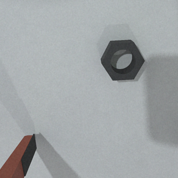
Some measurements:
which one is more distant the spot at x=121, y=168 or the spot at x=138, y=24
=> spot at x=121, y=168
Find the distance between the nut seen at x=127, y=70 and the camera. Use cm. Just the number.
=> 9.2
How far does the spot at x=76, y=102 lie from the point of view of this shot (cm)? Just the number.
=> 10.4
